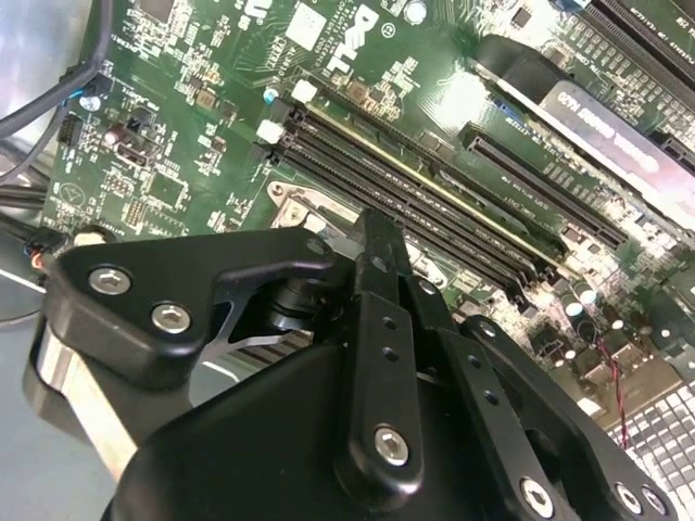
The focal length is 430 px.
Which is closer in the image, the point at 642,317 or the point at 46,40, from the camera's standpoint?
the point at 46,40

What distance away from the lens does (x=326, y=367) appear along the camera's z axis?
0.082 meters

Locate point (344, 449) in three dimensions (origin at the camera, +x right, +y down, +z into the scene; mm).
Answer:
(0, 28, 62)

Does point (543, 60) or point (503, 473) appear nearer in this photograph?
point (503, 473)

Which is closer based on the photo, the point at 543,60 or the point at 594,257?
the point at 543,60

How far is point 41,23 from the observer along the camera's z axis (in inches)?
7.24

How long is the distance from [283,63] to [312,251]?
0.335ft

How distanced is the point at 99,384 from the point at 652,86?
0.211 meters

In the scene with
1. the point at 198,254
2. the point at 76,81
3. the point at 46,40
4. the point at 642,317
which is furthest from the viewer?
the point at 642,317

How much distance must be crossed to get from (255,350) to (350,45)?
17.5 centimetres

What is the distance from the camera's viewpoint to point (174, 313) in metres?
0.072

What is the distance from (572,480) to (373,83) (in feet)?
0.500

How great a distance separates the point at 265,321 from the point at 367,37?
122mm

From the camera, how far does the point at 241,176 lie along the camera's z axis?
7.95 inches

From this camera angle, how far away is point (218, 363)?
26.5 centimetres

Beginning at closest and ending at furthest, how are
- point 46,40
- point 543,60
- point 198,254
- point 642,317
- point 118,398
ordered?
1. point 118,398
2. point 198,254
3. point 543,60
4. point 46,40
5. point 642,317

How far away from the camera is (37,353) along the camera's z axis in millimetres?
74

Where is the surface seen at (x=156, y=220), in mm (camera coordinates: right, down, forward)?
(-96, -19, 218)

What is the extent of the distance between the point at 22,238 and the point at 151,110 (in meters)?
0.128

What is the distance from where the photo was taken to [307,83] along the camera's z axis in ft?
0.524

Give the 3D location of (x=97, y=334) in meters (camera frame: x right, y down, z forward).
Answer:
(-0.039, 0.012, 0.066)

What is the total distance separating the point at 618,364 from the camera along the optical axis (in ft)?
0.762

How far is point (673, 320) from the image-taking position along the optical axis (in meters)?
0.220
